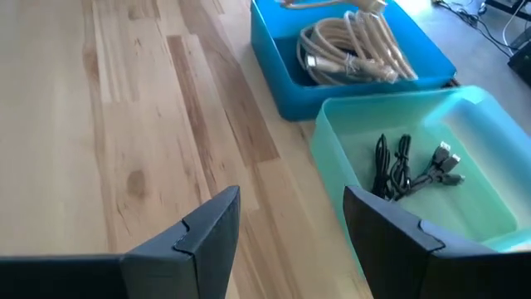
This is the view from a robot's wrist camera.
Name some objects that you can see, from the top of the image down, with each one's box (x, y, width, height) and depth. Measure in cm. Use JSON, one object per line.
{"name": "blue plastic bin", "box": [251, 0, 204, 120], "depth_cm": 40.2}
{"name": "beige coiled cable", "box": [297, 11, 120, 74], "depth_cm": 35.3}
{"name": "teal plastic bin", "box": [311, 86, 220, 166], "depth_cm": 33.5}
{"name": "black USB cable", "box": [371, 134, 22, 65], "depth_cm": 30.0}
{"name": "black USB cable", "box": [394, 142, 71, 59], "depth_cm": 33.0}

